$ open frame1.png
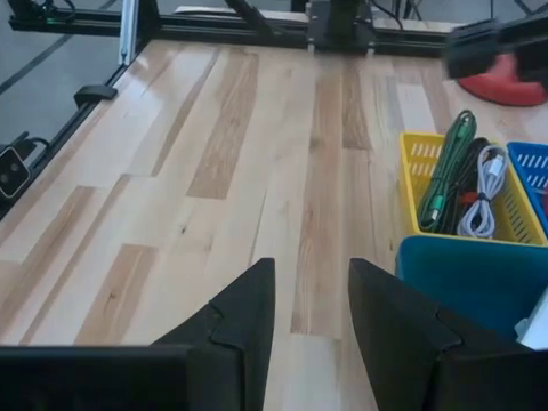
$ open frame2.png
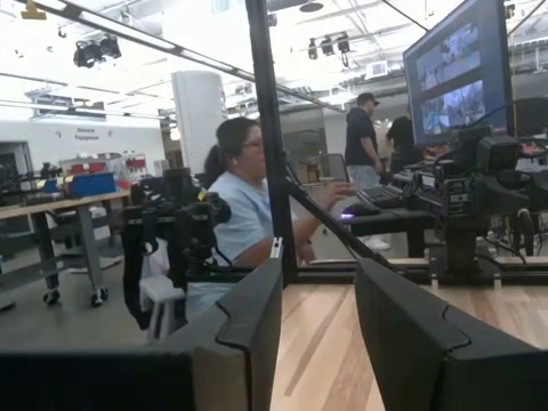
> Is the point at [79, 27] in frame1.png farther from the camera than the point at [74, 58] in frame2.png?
no
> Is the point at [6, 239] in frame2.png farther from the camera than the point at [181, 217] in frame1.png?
yes
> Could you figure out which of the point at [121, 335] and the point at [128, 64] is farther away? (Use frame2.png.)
the point at [128, 64]
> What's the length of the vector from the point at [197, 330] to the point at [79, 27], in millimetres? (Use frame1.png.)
around 823 mm
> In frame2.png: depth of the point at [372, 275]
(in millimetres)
around 92 mm
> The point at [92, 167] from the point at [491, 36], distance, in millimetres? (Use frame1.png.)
around 423 mm
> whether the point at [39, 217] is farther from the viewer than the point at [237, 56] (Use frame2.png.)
no
